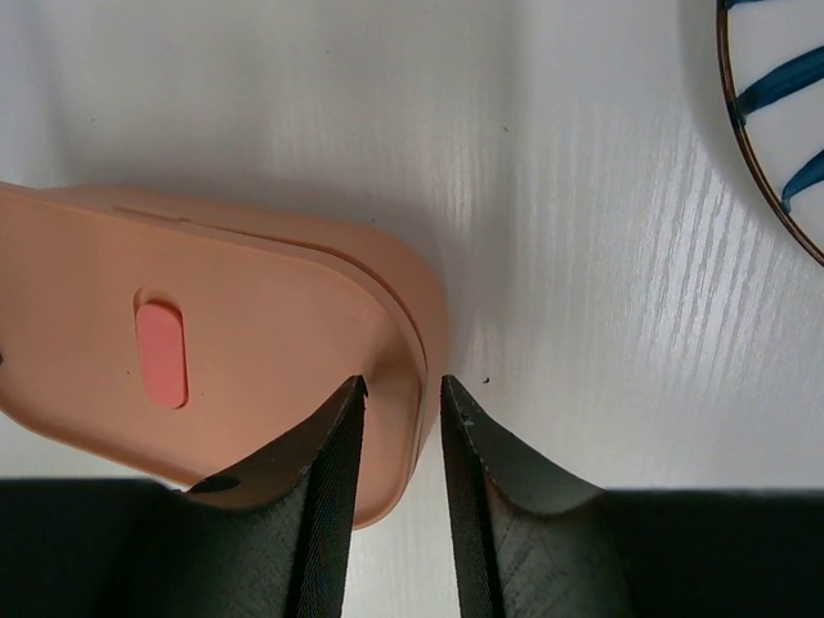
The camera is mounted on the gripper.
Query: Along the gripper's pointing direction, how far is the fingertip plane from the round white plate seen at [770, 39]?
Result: 2.2 inches
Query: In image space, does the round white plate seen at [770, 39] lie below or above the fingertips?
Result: above
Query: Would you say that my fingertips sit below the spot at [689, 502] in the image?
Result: no
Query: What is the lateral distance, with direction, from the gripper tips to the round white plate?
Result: right: 3.8 inches
